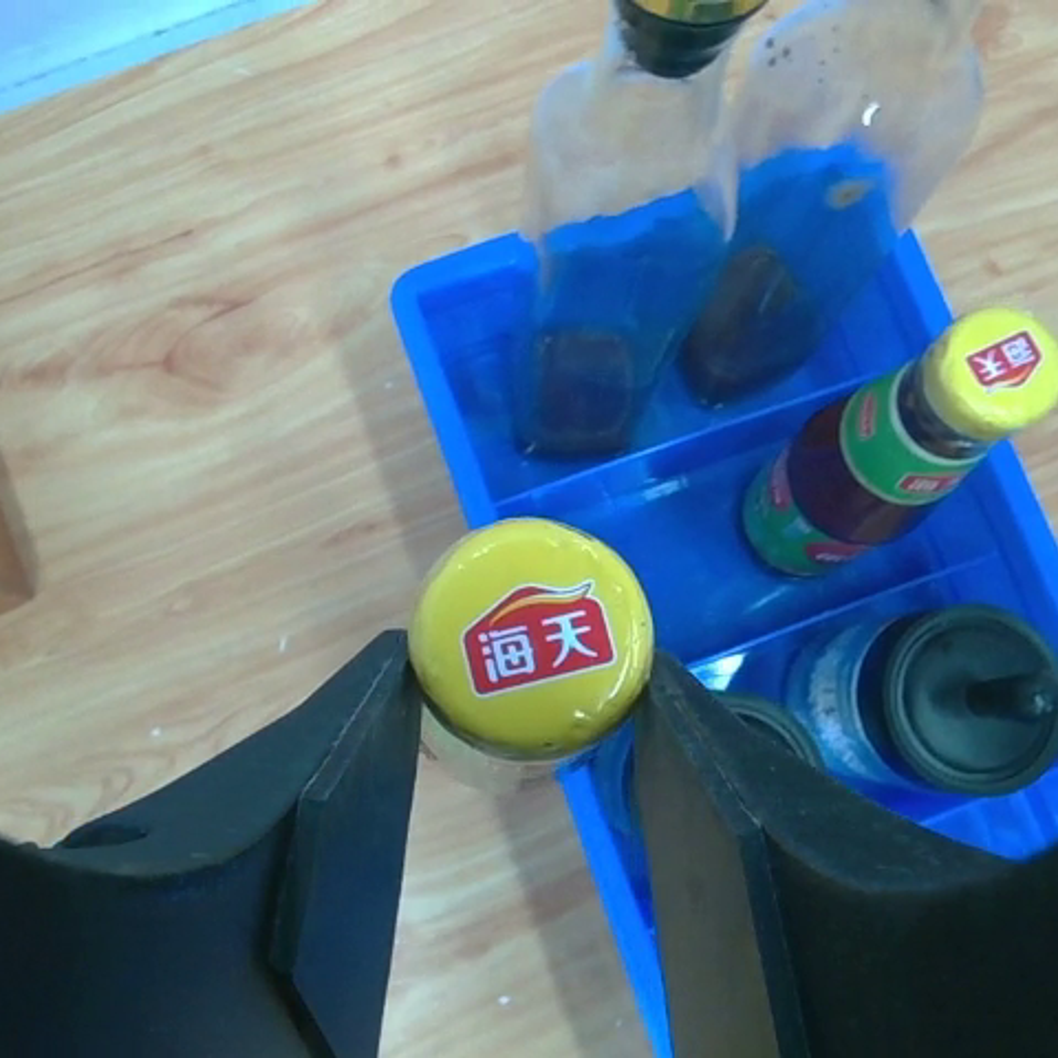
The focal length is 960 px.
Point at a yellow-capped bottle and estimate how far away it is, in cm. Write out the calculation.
Position in the image: (891, 446)
Endpoints: (866, 386), (940, 498)
Size in the image = √((940 − 866)² + (498 − 386)²) = 134 px
True size ≈ 4.1 cm
Depth = focal length × true size / size in the image = 960 × 4.1 / 134 = 29.4 cm
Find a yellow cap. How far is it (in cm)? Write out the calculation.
Position in the image: (534, 622)
Endpoints: (429, 575), (632, 702)
Size in the image = √((632 − 429)² + (702 − 575)²) = 239 px
True size ≈ 3.1 cm
Depth = focal length × true size / size in the image = 960 × 3.1 / 239 = 12.5 cm
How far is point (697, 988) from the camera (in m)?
0.089
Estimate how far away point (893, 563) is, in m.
0.404
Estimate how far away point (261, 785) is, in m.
0.085
